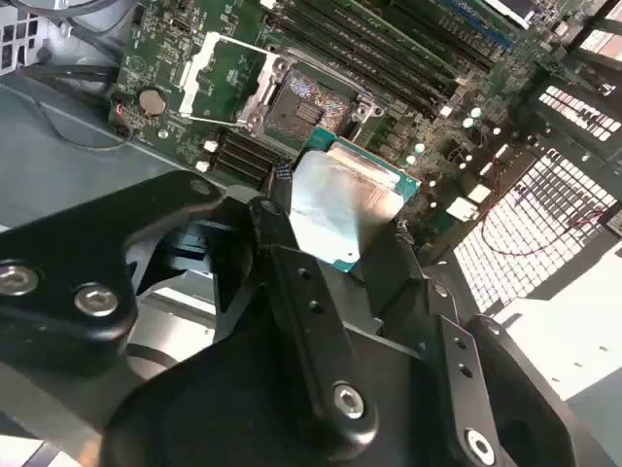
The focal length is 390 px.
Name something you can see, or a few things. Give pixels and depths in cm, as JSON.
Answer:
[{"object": "cpu cover", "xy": [219, 73], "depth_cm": 29.2}]

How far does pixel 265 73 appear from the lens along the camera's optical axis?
0.919 ft

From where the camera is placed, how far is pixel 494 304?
271 mm

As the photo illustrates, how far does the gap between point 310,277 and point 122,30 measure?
0.29 m

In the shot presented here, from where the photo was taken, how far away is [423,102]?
29.8 centimetres

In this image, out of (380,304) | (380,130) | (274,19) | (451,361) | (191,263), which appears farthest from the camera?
(380,130)

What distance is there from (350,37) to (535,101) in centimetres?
14.9

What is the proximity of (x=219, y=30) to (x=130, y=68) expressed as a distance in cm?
7.6

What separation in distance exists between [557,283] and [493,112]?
14.6cm

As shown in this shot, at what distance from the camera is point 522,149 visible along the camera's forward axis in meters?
0.31

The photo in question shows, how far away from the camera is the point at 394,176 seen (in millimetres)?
141

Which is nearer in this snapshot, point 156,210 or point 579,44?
point 156,210

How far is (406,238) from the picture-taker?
0.14 meters

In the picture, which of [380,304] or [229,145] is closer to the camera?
[380,304]

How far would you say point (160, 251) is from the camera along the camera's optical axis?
0.331 feet

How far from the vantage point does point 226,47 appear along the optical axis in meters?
0.28

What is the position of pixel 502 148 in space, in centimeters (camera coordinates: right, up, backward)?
(15.5, 6.7, -30.7)

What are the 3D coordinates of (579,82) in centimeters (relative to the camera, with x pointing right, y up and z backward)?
(15.9, 8.8, -22.3)
